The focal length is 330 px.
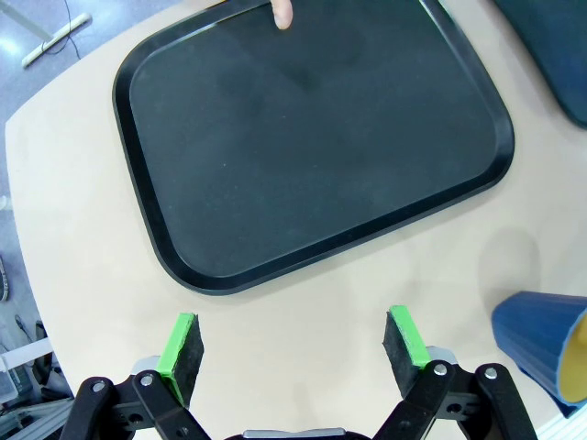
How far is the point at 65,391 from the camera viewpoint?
113.3 centimetres

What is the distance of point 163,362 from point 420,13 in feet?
1.189

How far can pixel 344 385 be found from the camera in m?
0.272

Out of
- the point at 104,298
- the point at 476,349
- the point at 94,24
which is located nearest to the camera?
the point at 476,349

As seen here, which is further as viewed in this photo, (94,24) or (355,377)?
(94,24)

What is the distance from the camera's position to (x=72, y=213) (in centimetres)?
29.2

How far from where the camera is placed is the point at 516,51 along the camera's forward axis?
0.886 feet

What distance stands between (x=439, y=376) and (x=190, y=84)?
0.302 m

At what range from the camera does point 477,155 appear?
0.268 meters

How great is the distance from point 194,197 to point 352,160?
139mm

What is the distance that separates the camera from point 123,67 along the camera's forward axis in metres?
0.279

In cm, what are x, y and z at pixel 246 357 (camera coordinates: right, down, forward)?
(-4.1, 11.6, 27.8)

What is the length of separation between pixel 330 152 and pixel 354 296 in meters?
0.124

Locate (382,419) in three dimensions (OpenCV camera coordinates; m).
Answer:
(0.085, 0.182, 0.269)

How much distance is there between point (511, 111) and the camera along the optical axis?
27.0 centimetres

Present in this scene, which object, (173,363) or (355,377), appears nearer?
(173,363)

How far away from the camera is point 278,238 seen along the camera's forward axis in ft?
0.905

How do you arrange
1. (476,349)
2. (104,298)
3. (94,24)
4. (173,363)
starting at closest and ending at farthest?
1. (173,363)
2. (476,349)
3. (104,298)
4. (94,24)

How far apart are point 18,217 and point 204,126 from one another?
259mm

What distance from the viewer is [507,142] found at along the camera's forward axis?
0.258 metres

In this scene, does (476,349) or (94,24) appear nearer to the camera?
(476,349)

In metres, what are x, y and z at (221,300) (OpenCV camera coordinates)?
(-0.062, 0.064, 0.281)

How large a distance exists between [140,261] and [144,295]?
32 mm
